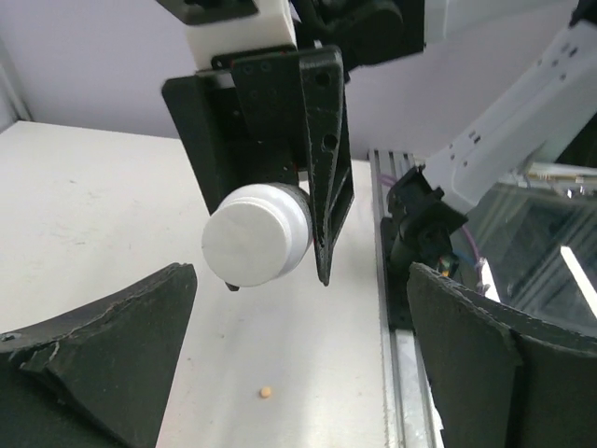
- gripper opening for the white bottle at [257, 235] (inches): 2.2
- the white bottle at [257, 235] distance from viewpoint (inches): 6.4
